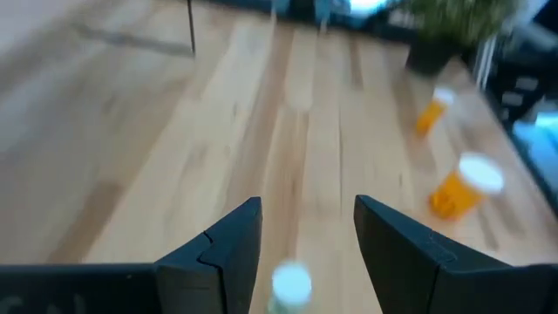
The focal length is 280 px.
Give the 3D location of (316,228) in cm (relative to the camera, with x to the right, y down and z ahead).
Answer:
(3.6, 6.9, 28.6)

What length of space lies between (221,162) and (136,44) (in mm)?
286

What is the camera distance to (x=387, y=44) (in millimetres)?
605

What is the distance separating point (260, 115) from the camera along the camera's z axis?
38.7cm

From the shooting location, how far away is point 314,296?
9.52 inches

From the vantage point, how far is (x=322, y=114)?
410 millimetres

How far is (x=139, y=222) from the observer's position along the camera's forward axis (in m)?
0.260

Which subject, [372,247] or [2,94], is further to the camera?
[2,94]

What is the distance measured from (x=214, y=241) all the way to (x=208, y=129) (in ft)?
0.983

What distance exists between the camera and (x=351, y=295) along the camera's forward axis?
247 mm

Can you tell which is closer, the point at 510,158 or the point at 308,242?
the point at 308,242

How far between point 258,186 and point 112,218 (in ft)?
0.469

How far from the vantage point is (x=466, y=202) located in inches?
11.57

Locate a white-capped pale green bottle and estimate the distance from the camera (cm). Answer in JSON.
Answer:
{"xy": [290, 283], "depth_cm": 18.6}

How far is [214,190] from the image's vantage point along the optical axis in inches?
11.67

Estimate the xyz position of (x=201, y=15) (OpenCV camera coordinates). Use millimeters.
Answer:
(-159, -288, 559)

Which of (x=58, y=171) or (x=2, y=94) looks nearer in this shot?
(x=58, y=171)

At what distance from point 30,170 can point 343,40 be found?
1.813 ft
